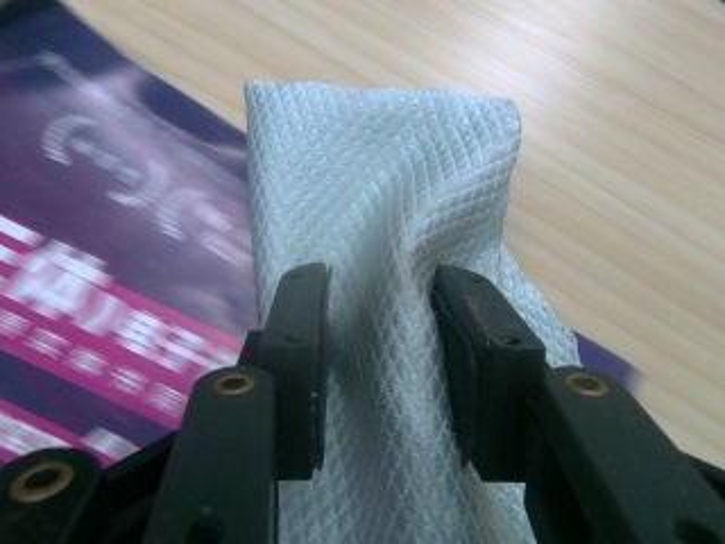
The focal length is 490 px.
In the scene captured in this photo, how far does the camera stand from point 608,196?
0.520 feet

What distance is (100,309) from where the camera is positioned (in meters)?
0.12

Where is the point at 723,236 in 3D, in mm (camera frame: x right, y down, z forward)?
(112, -11, 159)

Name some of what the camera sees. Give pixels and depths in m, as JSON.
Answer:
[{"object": "folded white textured cloth", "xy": [381, 171], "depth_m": 0.098}, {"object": "cover", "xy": [26, 282], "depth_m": 0.116}]

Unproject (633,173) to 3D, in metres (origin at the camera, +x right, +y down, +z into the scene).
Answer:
(0.087, -0.032, 0.164)

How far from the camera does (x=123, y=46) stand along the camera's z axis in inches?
6.01

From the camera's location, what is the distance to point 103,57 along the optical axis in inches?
5.82

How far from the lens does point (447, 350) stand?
79 millimetres

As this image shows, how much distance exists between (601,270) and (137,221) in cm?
13.1

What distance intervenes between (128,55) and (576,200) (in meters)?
0.15

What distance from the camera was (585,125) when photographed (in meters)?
0.17

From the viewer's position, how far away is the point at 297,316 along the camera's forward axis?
72mm

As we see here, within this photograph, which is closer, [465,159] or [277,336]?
[277,336]

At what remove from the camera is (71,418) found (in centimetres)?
10.6

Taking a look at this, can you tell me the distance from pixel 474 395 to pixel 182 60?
0.14 m

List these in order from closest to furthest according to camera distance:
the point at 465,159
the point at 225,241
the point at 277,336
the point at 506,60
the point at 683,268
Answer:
the point at 277,336
the point at 465,159
the point at 225,241
the point at 683,268
the point at 506,60

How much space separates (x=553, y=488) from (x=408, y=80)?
13.7cm
